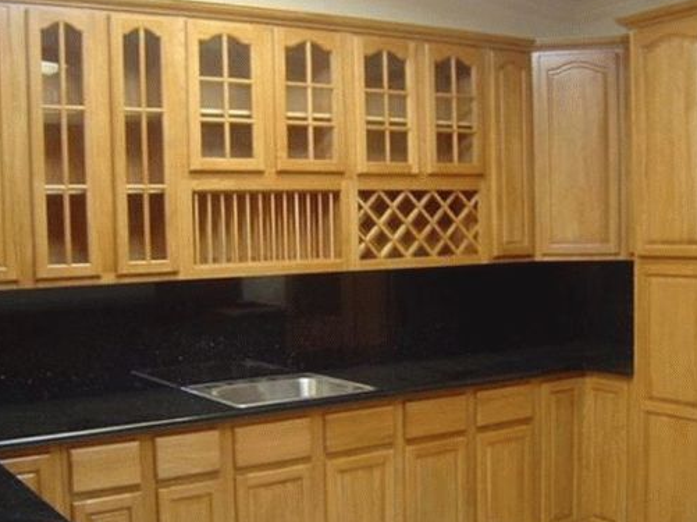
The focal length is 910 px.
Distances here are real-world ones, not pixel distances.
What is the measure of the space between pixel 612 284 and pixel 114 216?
2.42 m

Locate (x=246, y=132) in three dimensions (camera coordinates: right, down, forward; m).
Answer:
(-0.38, -0.48, 3.39)

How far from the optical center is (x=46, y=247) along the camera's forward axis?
9.74ft

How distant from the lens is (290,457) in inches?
124

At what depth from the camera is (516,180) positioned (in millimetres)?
4043

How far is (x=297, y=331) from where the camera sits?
3.83 metres

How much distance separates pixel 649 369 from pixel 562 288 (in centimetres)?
90

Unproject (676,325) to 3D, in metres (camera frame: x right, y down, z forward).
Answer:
(1.29, 0.25, 3.57)

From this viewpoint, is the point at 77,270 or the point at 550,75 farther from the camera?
the point at 550,75

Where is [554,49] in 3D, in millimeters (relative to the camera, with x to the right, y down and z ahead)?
(905, -928, 4039)

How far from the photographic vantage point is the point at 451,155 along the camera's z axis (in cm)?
389

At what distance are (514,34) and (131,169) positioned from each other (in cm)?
212

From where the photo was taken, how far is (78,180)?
3.06 m

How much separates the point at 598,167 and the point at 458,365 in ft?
3.45

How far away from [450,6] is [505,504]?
7.32 feet

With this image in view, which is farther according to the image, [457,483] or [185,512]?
[457,483]

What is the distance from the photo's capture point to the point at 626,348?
13.9 feet

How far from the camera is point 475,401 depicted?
11.8ft

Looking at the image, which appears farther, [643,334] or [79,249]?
[643,334]

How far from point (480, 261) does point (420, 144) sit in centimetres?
59

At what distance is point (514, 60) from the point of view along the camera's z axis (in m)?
4.02
